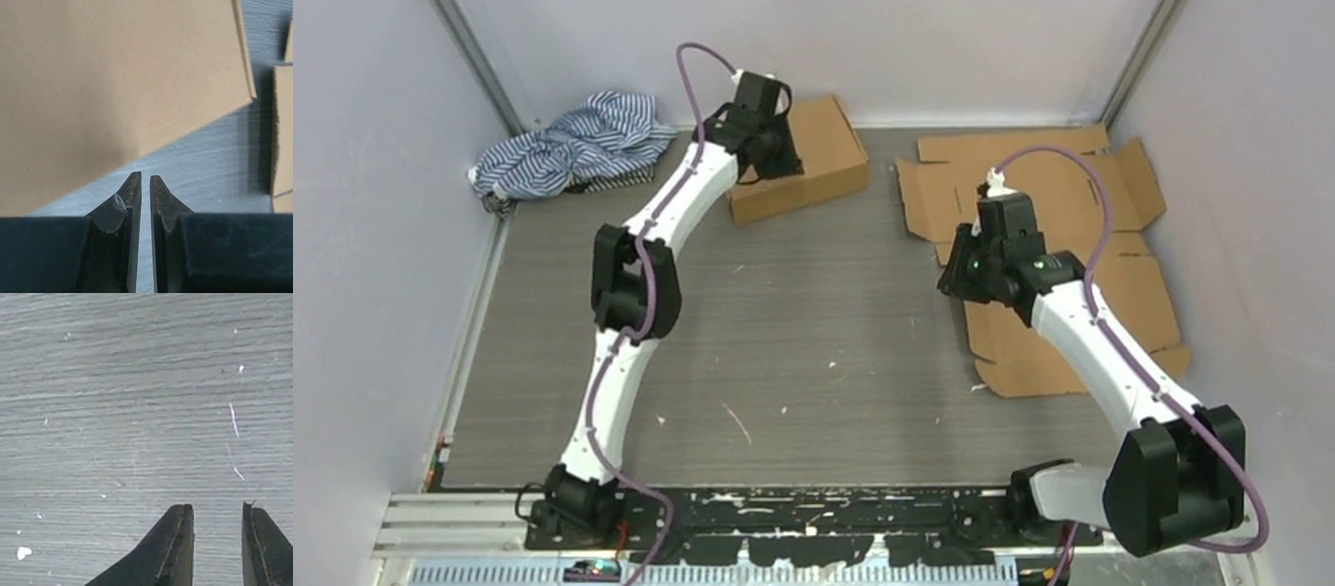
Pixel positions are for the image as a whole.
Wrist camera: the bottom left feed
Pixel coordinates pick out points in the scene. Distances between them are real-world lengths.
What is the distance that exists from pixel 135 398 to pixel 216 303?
2.48 inches

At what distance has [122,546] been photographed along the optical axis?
1.020 ft

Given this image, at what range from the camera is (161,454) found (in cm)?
29.0

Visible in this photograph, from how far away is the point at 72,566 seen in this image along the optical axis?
32.8 cm

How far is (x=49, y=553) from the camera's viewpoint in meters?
0.33

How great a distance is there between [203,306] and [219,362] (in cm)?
2.7

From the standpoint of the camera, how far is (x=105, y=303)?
0.29m

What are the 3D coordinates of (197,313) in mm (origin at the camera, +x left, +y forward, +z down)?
(-25, 267, -59)

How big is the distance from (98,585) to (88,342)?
215 mm

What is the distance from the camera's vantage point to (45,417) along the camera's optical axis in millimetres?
315

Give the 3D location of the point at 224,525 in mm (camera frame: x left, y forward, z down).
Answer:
(-40, 283, 43)

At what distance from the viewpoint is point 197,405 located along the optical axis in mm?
276

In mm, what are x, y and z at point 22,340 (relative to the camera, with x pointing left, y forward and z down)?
(65, 311, -52)

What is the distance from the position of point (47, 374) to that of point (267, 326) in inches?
4.76

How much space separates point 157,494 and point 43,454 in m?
0.07

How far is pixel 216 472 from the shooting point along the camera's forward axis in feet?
0.92

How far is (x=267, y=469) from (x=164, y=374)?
0.07 m

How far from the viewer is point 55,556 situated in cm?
33.1
